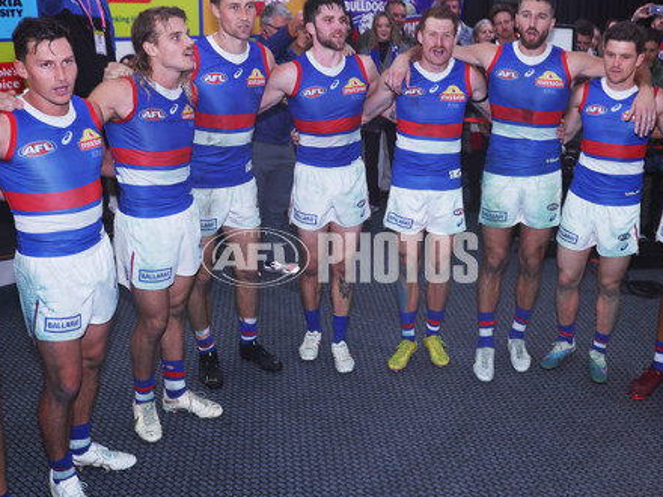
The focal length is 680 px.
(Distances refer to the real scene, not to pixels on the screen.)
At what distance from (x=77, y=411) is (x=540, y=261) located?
231 centimetres

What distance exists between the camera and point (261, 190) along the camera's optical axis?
15.6 ft

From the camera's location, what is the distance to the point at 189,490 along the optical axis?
266 centimetres

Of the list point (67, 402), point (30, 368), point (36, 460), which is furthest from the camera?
point (30, 368)

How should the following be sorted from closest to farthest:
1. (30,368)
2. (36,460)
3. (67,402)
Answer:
(67,402) → (36,460) → (30,368)

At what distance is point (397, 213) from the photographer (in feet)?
11.3

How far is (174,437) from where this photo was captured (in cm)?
302

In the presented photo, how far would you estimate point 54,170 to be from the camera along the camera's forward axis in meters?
2.18

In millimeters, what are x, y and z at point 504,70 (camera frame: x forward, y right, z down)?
(3263, 827, -855)

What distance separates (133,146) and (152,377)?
1.00 m

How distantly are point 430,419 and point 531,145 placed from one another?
1.40m

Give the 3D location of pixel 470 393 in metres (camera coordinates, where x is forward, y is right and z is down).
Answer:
(3.39, 0.70, 0.73)

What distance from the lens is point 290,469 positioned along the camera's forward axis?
110 inches

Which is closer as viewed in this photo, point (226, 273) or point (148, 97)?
point (148, 97)

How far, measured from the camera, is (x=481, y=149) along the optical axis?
6254 millimetres

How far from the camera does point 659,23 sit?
5359 millimetres

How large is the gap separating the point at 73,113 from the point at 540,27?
2.12m

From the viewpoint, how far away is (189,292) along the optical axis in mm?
3000

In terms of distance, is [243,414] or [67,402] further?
[243,414]

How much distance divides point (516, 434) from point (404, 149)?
56.8 inches

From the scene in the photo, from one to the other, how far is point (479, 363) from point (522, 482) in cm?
89

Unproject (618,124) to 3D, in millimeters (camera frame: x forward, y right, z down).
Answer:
(3084, 1304, -565)

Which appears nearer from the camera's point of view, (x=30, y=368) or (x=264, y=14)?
(x=30, y=368)
